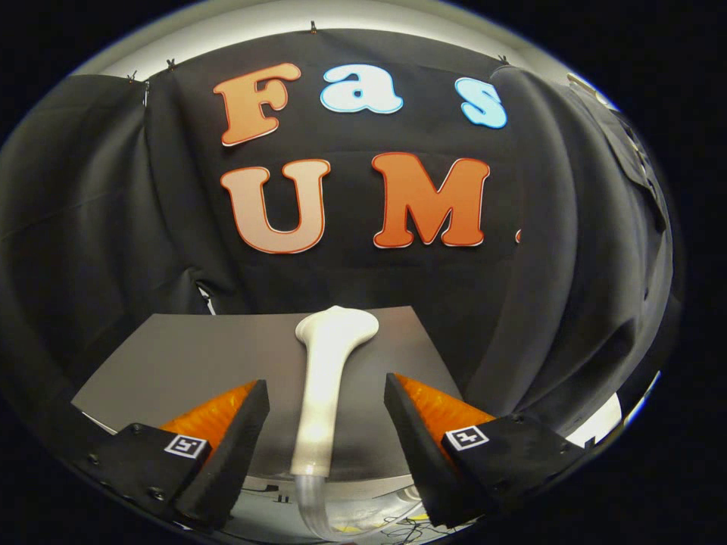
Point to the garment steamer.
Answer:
(323,378)

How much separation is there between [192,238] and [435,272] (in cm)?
87.4

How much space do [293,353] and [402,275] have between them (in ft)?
1.824

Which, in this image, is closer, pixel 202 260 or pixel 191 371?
pixel 191 371

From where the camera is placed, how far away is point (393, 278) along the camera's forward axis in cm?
81.2

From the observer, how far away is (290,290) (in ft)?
2.816

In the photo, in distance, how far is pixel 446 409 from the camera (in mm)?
99

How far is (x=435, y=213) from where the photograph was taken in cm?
70.5

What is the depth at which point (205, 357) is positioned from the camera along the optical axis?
0.917 ft

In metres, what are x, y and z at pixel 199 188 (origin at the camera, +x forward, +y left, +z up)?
(0.657, 0.553, 0.343)

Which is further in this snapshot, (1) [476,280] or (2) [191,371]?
(1) [476,280]

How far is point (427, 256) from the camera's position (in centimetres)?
77.0

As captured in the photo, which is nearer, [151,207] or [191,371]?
[191,371]

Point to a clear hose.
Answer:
(310, 504)

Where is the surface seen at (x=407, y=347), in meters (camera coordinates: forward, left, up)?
(0.328, -0.066, -0.121)

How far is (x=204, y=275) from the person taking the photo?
819mm

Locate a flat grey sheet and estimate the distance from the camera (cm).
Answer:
[173, 362], 25.3 cm

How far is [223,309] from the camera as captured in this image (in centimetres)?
94.5

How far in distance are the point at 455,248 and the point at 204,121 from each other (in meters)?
0.967

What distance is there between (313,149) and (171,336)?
674mm
